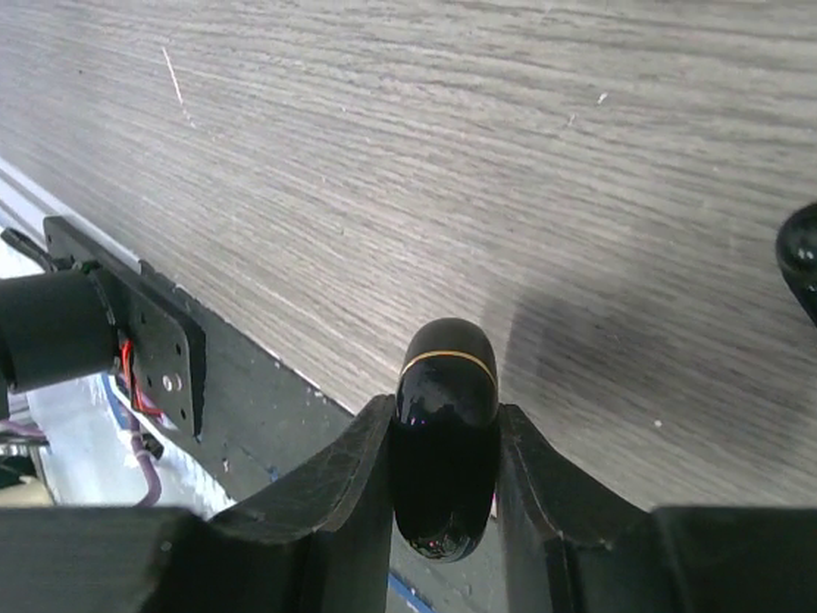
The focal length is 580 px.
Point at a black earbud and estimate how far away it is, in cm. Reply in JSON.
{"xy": [445, 429], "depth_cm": 11.4}
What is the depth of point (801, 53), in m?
0.100
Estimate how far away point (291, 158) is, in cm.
20.4
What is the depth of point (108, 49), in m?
0.278
